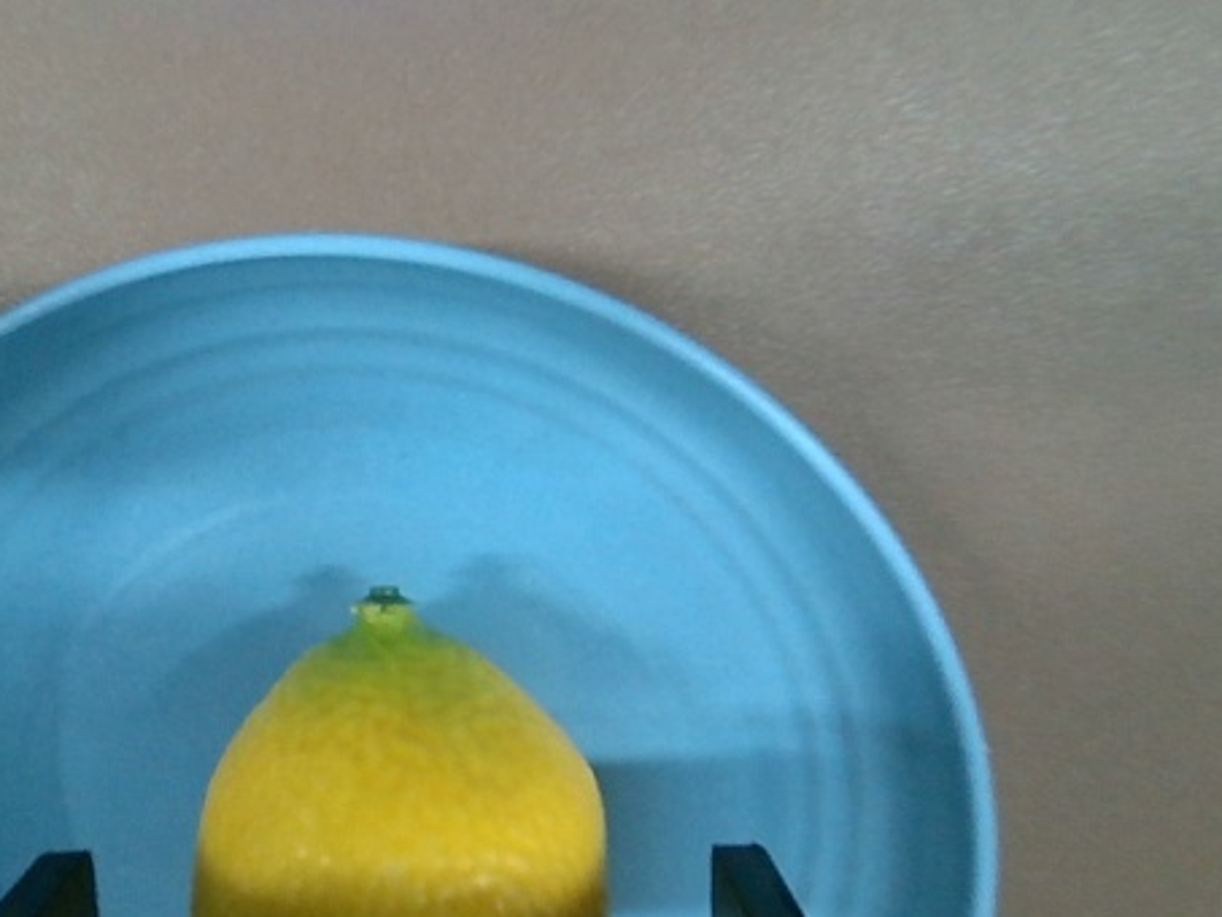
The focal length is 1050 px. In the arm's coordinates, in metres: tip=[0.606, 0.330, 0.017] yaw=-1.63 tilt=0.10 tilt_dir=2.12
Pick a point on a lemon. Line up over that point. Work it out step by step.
Lemon: pixel (403, 883)
Going straight down, the gripper lands at: (407, 861)
Error right in the image ≈ 0.006 m
Error up in the image ≈ 0.020 m (measured parallel to the ground, though from here the point appears below the landing spot)
Image right, in the arm's axes = (cos(yaw), sin(yaw)) = (cos(-1.63), sin(-1.63)) = (-0.059, -0.998)
Image up, in the arm's axes = (-sin(yaw), cos(yaw)) = (0.998, -0.059)
Move = error right * image right + error up * image up = 0.006 * (-0.059, -0.998) + 0.020 * (0.998, -0.059) = (0.020, -0.007) m
New position = tip + move = (0.606, 0.330) + (0.020, -0.007) = (0.626, 0.323) m
Length of the move = sqrt(0.020^2 + (-0.007)^2) = 0.021 m
Lined up to begin with (within 0.02 m)? 0.021 >= 0.02, so no
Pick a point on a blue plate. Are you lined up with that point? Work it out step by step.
Blue plate: pixel (12, 535)
Going straight down, the gripper lands at: (407, 861)
Error right in the image ≈ -0.062 m
Error up in the image ≈ 0.051 m
Image right, in the arm's axes = (cos(yaw), sin(yaw)) = (cos(-1.63), sin(-1.63)) = (-0.059, -0.998)
Image up, in the arm's axes = (-sin(yaw), cos(yaw)) = (0.998, -0.059)
Move = error right * image right + error up * image up = -0.062 * (-0.059, -0.998) + 0.051 * (0.998, -0.059) = (0.055, 0.059) m
New position = tip + move = (0.606, 0.330) + (0.055, 0.059) = (0.661, 0.389) m
Length of the move = sqrt(0.055^2 + 0.059^2) = 0.081 m
Lined up (within 0.02 m)? 0.081 >= 0.02, so no
